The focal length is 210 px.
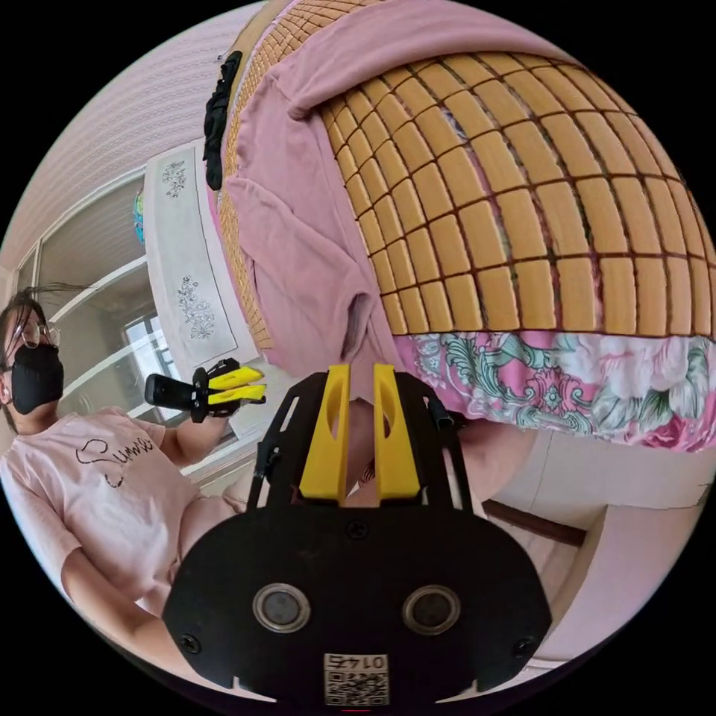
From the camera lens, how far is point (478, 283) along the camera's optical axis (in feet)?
0.386

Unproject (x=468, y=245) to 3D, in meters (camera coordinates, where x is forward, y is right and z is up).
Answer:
(0.111, 0.070, 0.076)

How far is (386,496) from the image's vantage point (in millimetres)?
57

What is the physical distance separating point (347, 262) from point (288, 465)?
200 mm

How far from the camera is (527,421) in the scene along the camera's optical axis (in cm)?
13.2

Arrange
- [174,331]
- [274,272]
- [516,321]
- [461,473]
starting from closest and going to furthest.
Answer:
[461,473]
[516,321]
[274,272]
[174,331]

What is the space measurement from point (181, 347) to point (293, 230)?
1.285 m

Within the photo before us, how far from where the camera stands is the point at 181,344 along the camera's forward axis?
3.342ft

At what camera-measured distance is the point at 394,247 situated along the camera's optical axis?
0.159 metres

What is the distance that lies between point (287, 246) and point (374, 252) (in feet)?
0.632

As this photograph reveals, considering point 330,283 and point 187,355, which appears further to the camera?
point 187,355

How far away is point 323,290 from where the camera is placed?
0.872 feet

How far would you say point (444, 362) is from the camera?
0.174 meters

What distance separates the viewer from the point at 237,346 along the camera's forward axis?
1207mm

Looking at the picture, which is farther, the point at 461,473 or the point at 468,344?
the point at 468,344

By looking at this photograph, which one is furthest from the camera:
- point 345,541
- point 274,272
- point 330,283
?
point 274,272

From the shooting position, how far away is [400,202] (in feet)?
0.434

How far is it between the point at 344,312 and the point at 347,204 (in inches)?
4.67

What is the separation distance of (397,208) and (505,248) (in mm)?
90

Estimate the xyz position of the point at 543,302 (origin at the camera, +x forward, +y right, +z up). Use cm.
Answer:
(9.0, 10.6, 3.6)

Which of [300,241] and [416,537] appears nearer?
[416,537]

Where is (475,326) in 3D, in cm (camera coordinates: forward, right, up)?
(13.4, 8.2, 2.7)

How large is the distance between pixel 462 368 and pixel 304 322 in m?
0.291
